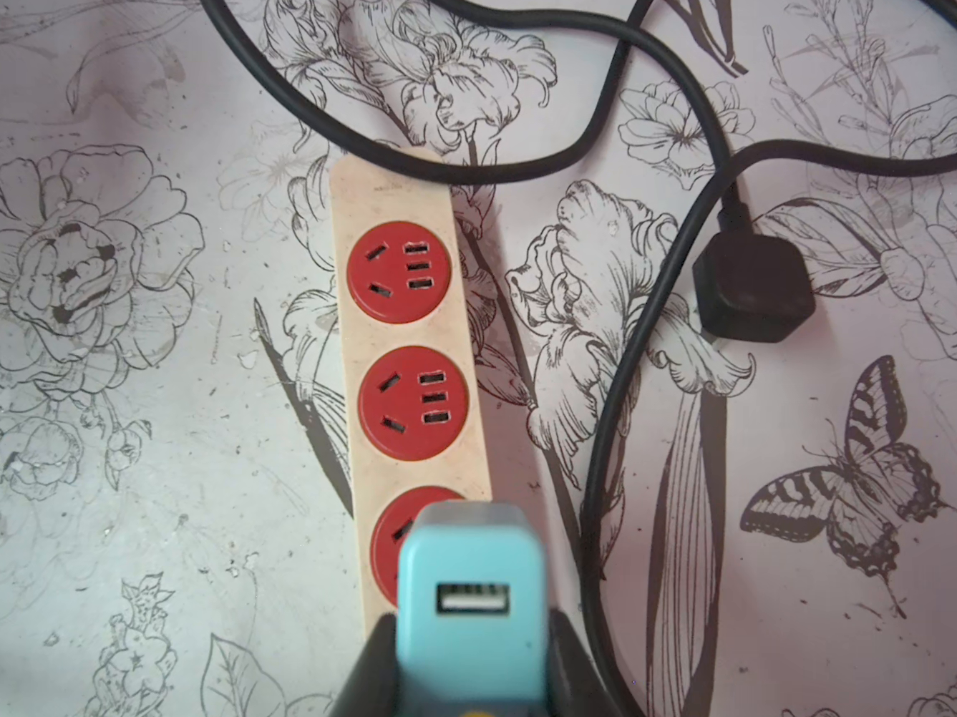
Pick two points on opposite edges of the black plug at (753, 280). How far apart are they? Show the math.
Real size ~ 3.8 cm
Edge pixels: (753, 232), (753, 341)
Size in the image = 341 - 232 = 109 px
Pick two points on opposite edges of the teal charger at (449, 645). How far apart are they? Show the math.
Real size ~ 2.5 cm
Edge pixels: (396, 644), (547, 649)
Size in the image = sqrt((547 - 396)**2 + (649 - 644)**2) = 151 px
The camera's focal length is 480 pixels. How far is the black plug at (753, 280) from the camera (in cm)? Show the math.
Depth = focal length * real size / size in the image = 480 * 3.8 / 109 = 16.7 cm
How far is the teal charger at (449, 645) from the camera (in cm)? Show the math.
Depth = focal length * real size / size in the image = 480 * 2.5 / 151 = 7.9 cm
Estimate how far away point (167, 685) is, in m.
0.167
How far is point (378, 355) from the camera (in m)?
0.167
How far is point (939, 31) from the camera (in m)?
0.248
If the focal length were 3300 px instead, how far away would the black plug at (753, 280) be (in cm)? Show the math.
Depth = focal length * real size / size in the image = 3300 * 3.8 / 109 = 115.0 cm
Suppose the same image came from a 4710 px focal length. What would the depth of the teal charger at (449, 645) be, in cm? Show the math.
Depth = focal length * real size / size in the image = 4710 * 2.5 / 151 = 78.0 cm
